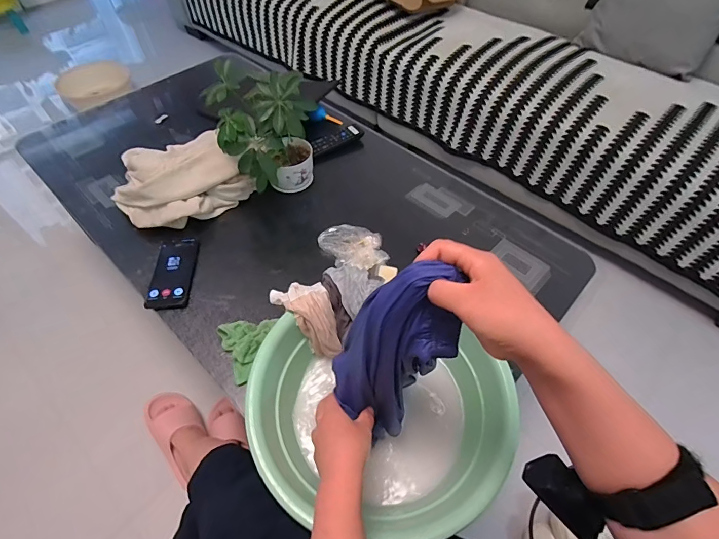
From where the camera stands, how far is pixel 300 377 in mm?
614

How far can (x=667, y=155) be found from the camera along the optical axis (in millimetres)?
1047

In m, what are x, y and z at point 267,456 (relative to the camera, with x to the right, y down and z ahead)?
(-0.112, 0.228, 0.477)

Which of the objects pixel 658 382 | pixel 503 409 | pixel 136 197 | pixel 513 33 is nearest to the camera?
pixel 503 409

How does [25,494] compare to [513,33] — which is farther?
[513,33]

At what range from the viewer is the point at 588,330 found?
5.331 feet

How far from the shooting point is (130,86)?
1835 millimetres

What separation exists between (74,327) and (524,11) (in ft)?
6.23

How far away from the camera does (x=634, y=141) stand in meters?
1.08

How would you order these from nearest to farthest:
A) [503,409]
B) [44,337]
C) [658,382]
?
[503,409] < [44,337] < [658,382]

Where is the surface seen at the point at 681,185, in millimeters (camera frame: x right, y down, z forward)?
(848, -220, 1030)

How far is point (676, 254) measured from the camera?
116.7cm

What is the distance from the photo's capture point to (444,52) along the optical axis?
133.1 centimetres

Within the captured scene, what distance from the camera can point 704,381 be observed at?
4.683 feet

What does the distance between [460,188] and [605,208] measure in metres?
0.57

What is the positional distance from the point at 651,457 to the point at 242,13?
6.908ft

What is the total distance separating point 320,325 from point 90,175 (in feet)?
2.45

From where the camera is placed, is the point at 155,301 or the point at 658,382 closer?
the point at 155,301

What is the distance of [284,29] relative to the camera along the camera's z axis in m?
1.62

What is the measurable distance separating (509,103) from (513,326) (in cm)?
114.1

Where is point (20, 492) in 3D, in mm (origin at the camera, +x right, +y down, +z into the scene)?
(-856, 562, 987)

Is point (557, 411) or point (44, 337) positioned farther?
point (44, 337)

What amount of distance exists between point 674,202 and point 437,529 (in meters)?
1.07
